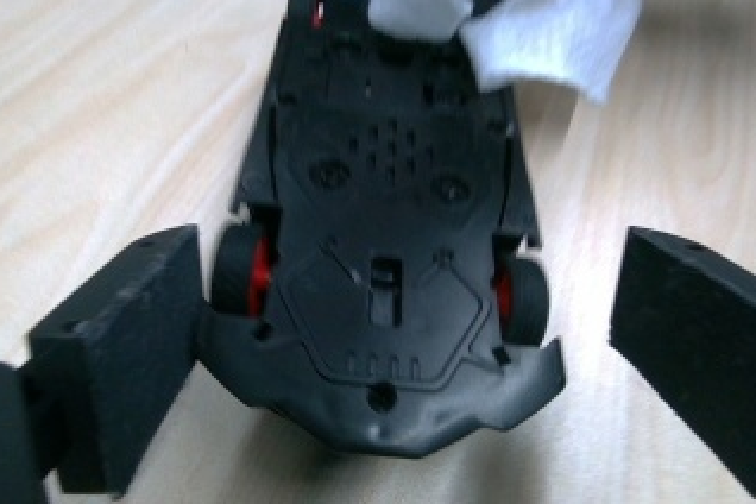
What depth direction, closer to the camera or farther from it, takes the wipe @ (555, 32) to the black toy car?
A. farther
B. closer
B.

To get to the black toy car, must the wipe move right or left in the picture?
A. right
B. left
B.

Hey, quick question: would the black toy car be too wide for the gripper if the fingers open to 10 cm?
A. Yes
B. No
B.

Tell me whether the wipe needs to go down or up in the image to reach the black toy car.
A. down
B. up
A.

